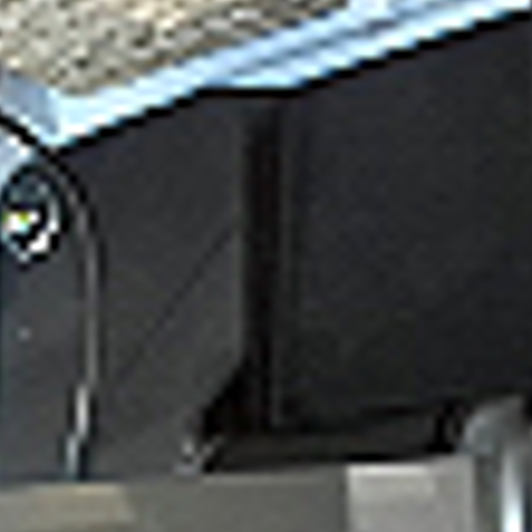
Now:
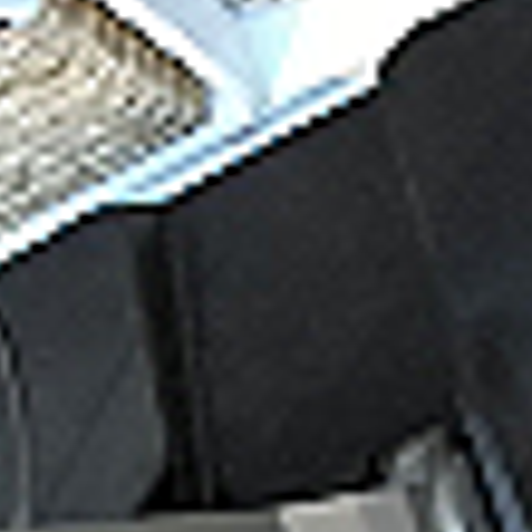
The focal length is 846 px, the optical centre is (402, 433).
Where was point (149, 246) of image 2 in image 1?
[263, 133]
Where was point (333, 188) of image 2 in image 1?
[460, 111]
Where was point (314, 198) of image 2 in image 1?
[438, 118]
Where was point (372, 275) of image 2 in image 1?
[481, 213]
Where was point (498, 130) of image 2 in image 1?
out of view
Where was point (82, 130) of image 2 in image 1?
out of view
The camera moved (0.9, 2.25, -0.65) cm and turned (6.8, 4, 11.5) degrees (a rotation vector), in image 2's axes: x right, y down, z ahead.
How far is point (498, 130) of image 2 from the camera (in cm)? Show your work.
Same point in image 1: out of view, so can't triangulate
Depth by eye ~ 45.5 cm
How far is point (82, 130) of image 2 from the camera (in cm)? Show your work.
Same point in image 1: out of view, so can't triangulate
Depth by eye ~ 68.7 cm
